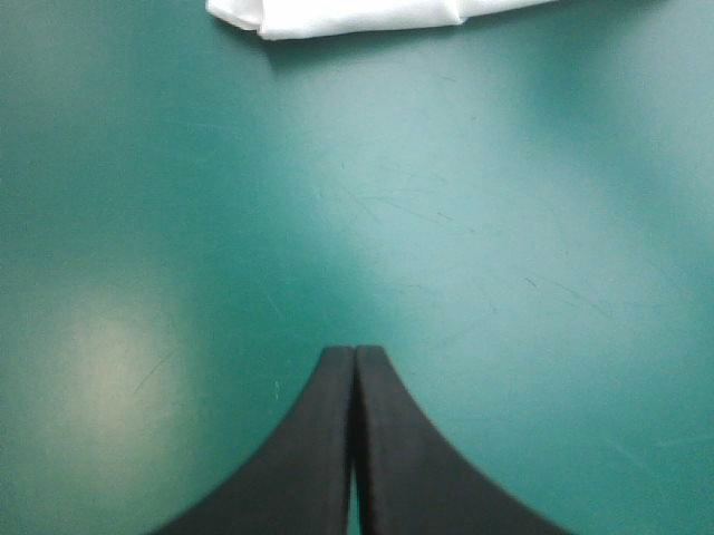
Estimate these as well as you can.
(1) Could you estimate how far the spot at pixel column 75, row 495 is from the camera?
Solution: Close to 0.289 m.
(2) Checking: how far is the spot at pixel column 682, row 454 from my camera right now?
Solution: 0.297 m from the camera.
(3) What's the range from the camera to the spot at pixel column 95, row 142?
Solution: Its depth is about 0.296 m.
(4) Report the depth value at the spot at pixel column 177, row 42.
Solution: About 0.298 m.
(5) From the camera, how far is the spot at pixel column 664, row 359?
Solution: 0.300 m.
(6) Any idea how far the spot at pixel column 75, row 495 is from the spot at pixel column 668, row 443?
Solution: Close to 0.313 m.
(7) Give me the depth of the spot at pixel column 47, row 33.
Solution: Roughly 0.296 m.
